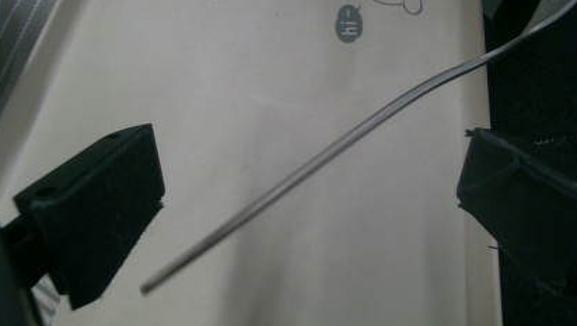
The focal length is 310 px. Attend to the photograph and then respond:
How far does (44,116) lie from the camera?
17.7 cm

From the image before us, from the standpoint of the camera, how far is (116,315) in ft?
0.482

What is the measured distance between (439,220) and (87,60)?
0.754ft

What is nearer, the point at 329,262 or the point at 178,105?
the point at 329,262

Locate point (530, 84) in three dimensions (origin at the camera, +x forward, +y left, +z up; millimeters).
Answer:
(187, -150, 49)

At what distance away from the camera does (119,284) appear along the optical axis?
15.1 cm

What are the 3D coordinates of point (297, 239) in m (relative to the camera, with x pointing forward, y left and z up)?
(0.160, -0.005, -0.041)

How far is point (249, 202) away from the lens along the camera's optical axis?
16.6 centimetres

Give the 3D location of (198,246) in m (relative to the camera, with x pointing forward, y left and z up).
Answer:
(0.158, 0.047, -0.044)

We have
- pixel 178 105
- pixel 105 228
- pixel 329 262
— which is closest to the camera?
pixel 105 228

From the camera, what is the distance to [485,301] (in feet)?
0.489

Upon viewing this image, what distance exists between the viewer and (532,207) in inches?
2.49

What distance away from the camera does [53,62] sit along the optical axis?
7.29 inches

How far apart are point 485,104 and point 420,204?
0.241 ft

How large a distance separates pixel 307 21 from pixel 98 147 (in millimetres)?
170

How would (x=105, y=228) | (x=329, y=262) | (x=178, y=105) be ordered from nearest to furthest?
(x=105, y=228) → (x=329, y=262) → (x=178, y=105)

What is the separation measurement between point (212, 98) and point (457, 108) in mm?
151

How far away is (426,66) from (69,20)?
0.758 ft

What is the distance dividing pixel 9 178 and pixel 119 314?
0.096 meters

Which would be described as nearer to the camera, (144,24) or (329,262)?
(329,262)

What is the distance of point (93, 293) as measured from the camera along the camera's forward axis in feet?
0.211

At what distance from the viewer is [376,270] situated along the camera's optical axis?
6.16 inches
